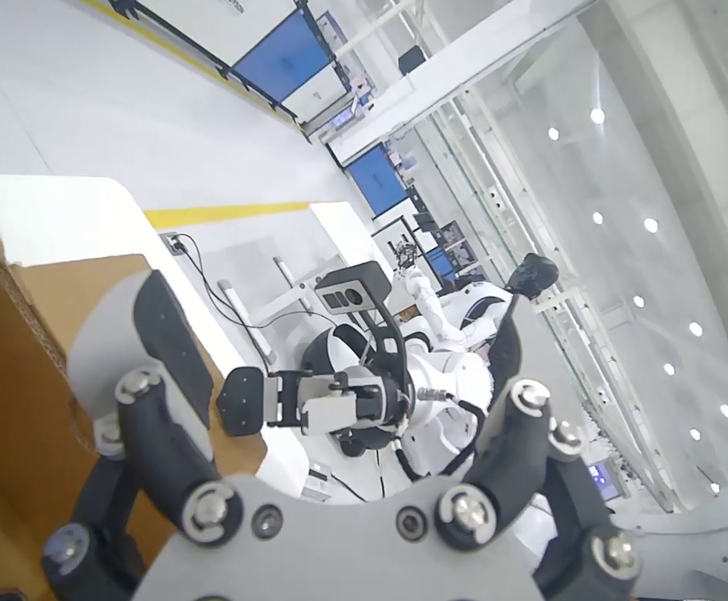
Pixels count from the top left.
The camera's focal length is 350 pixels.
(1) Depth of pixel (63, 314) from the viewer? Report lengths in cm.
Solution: 20.1 centimetres
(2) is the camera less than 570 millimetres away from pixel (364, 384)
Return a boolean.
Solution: true
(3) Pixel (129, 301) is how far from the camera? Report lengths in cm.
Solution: 8.1 centimetres
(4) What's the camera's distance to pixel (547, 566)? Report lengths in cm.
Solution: 7.0 centimetres
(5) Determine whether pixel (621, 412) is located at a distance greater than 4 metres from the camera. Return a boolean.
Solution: true
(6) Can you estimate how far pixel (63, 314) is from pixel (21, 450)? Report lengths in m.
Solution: 0.113 metres
